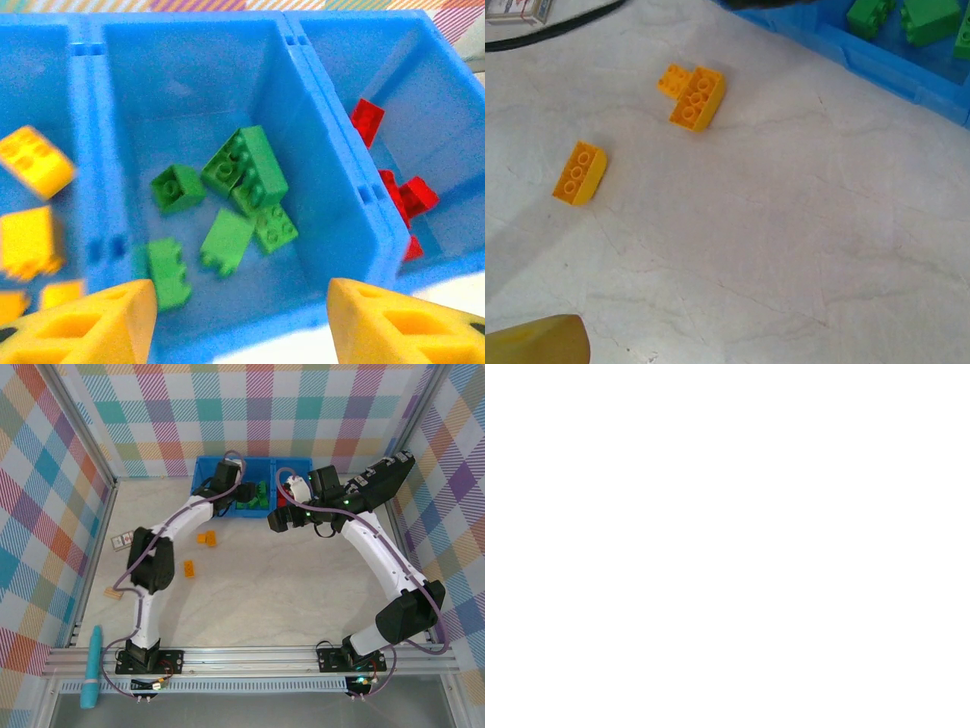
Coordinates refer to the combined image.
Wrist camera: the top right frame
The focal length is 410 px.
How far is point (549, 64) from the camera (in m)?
0.497
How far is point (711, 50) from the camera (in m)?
0.436
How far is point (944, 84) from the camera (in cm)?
30.1
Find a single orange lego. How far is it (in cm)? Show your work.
Pixel: (580, 172)
Endpoints: (568, 203), (596, 147)
Size in the image = sqrt((596 - 568)**2 + (203 - 147)**2) = 63 px
True size ~ 6.3 cm
Distance = focal length * true size / size in the image = 410 * 6.3 / 63 = 41.0 cm
